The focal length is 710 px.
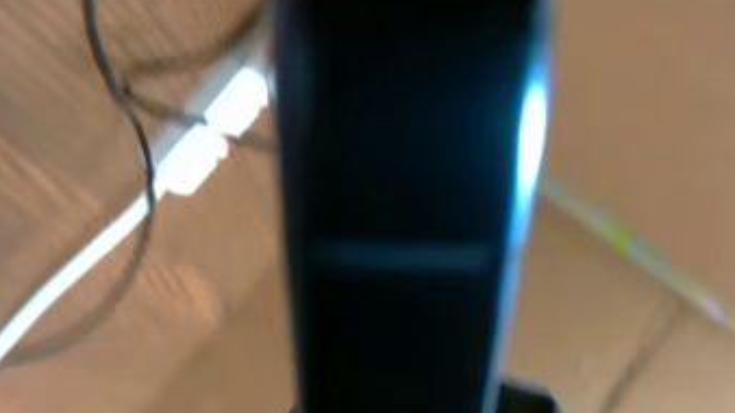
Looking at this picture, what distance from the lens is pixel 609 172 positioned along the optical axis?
79.8 cm

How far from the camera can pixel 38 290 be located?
1.715 ft

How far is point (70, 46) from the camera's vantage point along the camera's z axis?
0.391m

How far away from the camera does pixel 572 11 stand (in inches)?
23.54

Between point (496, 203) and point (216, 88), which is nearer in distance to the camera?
point (496, 203)

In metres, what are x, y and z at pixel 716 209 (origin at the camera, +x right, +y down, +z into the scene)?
(0.351, 0.003, 0.712)

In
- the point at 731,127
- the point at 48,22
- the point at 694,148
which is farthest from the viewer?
the point at 694,148

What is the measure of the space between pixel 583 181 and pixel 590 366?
0.764 ft

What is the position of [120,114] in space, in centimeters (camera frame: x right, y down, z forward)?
(-16.5, -6.2, 46.8)

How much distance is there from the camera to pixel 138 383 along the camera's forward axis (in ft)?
2.680

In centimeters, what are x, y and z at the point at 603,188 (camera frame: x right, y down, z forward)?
(27.8, -2.2, 83.7)

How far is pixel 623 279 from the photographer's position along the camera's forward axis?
0.927 m

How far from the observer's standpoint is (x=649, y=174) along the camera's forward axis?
74.3cm

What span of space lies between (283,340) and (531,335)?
1.039 feet

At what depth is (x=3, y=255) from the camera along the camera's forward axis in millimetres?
462

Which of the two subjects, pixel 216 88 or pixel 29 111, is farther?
pixel 216 88

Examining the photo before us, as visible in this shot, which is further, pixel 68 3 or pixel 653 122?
pixel 653 122

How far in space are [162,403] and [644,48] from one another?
2.286ft

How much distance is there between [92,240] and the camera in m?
0.541

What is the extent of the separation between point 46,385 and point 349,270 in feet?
2.200

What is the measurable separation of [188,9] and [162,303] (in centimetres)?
36.7

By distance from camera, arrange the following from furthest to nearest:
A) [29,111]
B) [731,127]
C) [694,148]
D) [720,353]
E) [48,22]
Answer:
[720,353]
[694,148]
[731,127]
[29,111]
[48,22]

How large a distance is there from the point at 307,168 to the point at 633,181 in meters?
0.797
